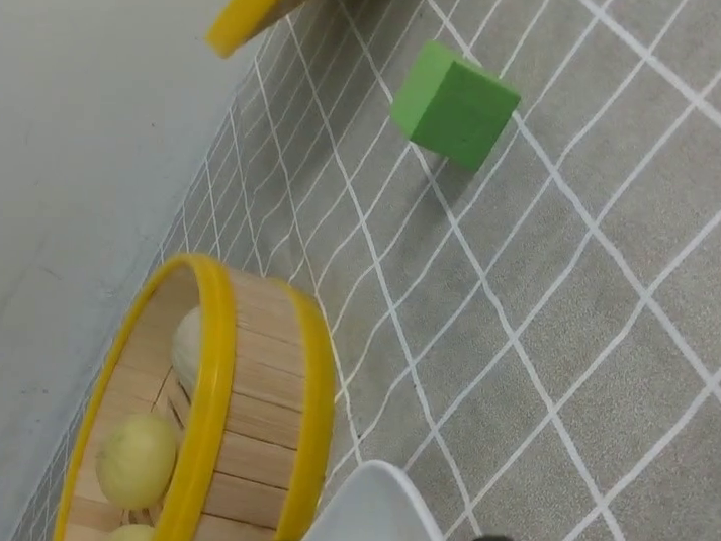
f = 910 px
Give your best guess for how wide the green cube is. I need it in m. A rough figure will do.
0.05
